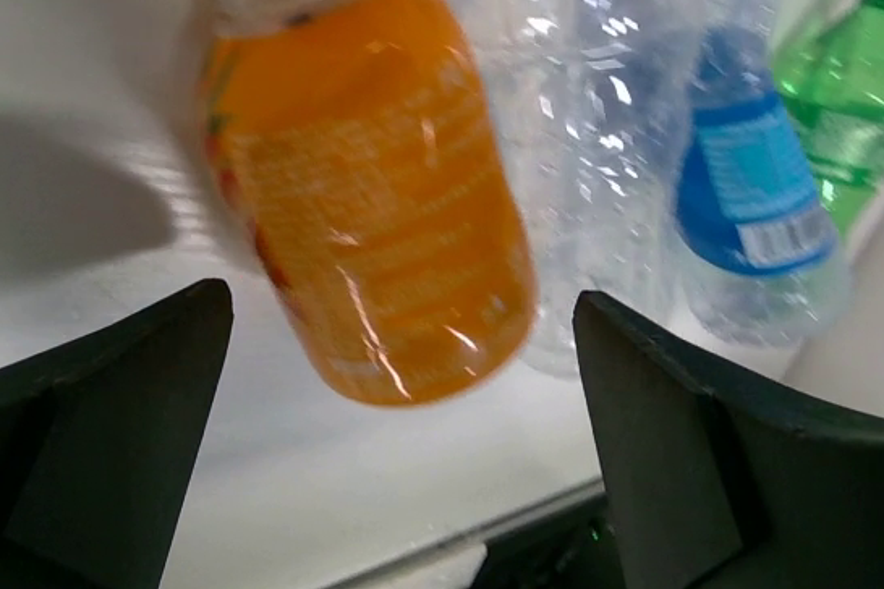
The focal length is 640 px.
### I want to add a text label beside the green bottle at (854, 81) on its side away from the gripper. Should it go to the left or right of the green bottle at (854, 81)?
Right

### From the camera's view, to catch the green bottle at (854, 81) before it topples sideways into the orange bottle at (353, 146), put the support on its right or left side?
Left

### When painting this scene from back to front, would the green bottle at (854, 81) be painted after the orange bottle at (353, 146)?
No

